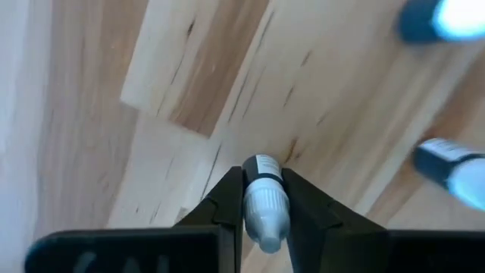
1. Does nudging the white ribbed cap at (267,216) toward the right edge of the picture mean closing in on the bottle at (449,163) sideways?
Yes.
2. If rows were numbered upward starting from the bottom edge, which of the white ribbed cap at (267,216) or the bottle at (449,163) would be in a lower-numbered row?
The white ribbed cap.
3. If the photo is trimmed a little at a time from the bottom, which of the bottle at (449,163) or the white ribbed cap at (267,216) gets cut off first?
The white ribbed cap.
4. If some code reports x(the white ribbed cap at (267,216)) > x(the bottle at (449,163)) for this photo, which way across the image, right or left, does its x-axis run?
Left.
